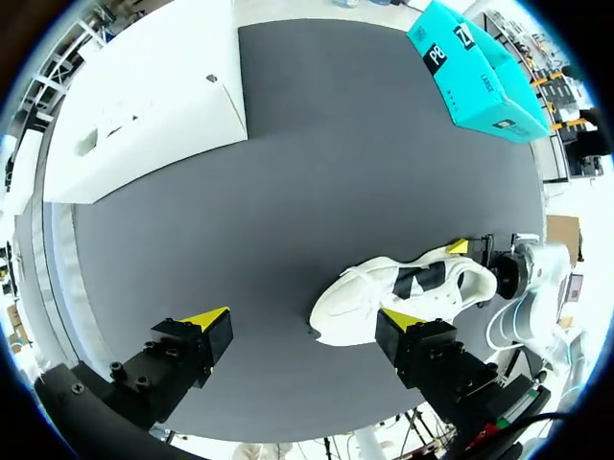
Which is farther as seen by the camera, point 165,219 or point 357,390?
point 357,390

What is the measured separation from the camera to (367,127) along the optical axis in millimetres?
276

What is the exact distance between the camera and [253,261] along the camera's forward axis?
0.277m

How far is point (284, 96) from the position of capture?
0.857ft

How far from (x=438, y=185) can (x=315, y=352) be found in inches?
14.05

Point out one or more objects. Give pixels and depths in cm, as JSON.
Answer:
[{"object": "shoe", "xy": [404, 292], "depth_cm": 22.8}]

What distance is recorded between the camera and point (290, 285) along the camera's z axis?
0.932ft

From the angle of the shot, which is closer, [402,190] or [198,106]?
[198,106]

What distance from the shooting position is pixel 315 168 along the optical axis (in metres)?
0.275

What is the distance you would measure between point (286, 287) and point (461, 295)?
0.942 ft

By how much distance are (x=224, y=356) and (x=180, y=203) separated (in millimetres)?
261

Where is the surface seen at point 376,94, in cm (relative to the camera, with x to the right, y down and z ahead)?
(12.3, -24.3, 27.2)

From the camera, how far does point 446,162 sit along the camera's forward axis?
0.292m

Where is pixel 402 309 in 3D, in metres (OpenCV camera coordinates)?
(0.120, 0.092, 0.219)

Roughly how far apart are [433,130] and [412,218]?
18.2cm

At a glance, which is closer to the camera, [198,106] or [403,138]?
[198,106]

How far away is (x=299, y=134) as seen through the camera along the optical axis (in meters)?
0.269

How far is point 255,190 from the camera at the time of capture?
10.64 inches
